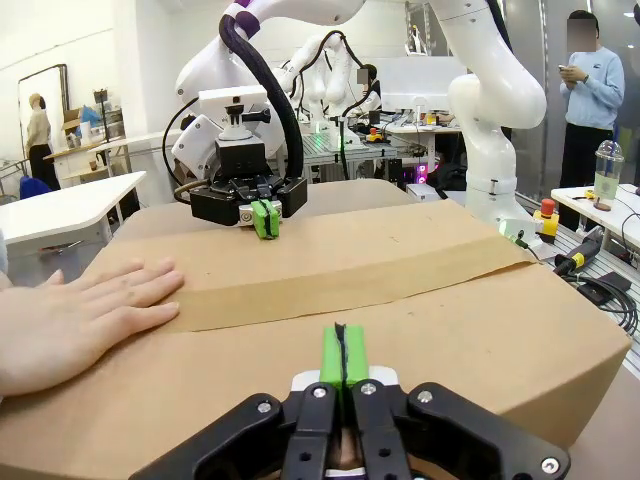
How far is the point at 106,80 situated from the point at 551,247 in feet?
18.201

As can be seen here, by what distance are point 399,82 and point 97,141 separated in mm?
3257

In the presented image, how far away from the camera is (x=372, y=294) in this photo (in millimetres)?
221

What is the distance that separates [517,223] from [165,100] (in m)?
3.846

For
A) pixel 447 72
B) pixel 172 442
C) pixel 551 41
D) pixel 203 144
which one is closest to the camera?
pixel 172 442

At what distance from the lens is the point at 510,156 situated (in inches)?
26.16

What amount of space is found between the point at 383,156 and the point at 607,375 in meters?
2.138

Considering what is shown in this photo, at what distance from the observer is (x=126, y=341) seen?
189 mm

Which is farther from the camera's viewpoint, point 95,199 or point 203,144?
point 95,199

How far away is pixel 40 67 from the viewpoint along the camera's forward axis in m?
3.824

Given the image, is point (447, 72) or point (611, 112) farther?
point (447, 72)

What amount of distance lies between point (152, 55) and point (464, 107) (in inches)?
139.42

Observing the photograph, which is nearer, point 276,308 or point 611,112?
point 276,308

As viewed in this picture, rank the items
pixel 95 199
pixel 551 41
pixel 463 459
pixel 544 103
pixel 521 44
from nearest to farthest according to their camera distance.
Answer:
pixel 463 459 → pixel 544 103 → pixel 95 199 → pixel 551 41 → pixel 521 44

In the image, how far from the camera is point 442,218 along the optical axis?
0.319 m

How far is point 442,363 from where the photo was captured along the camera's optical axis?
16.1cm

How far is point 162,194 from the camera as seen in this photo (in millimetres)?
3663

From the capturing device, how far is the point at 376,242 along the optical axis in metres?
0.287

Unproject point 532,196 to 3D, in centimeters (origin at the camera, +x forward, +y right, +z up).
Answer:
(346.6, 235.1, 52.7)

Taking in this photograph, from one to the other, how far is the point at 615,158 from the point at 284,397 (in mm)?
1026

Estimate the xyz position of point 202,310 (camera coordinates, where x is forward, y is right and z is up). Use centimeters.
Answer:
(21.8, -7.3, -4.2)

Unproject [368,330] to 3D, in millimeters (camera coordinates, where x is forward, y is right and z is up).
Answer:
(190, 27, -46)

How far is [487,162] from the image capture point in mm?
675
